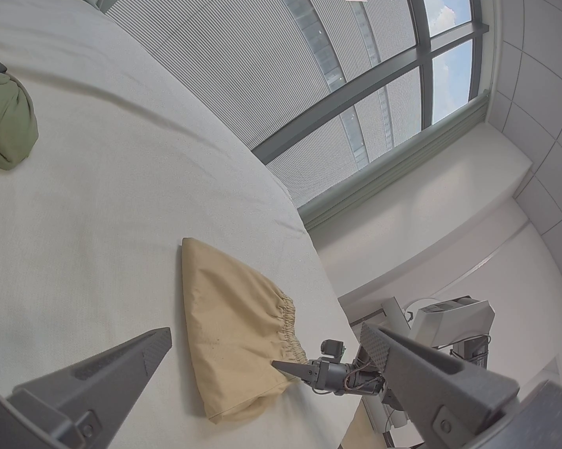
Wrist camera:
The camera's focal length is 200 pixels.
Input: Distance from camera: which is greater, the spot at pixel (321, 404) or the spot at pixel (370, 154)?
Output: spot at pixel (370, 154)
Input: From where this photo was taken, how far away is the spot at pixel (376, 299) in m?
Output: 2.33
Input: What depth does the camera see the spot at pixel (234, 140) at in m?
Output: 1.09
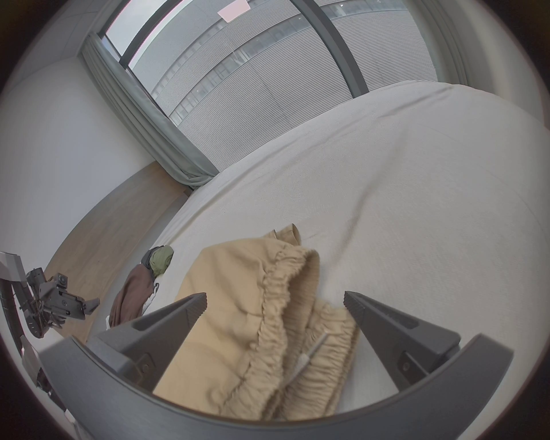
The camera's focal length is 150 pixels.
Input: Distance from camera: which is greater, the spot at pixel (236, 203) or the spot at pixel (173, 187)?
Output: spot at pixel (173, 187)
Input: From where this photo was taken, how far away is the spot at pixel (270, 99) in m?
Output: 0.91
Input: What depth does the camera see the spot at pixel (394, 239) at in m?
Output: 0.11
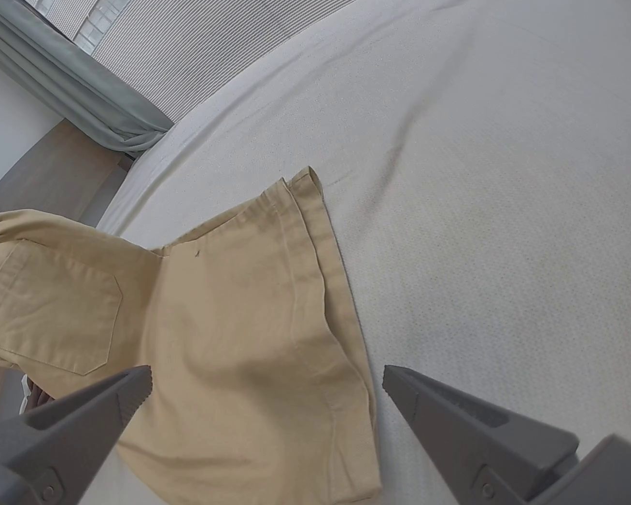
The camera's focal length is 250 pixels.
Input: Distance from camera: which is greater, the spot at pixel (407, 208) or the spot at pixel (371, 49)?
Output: spot at pixel (371, 49)
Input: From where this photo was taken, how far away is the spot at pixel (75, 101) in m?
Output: 0.71
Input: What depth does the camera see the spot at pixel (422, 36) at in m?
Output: 0.28
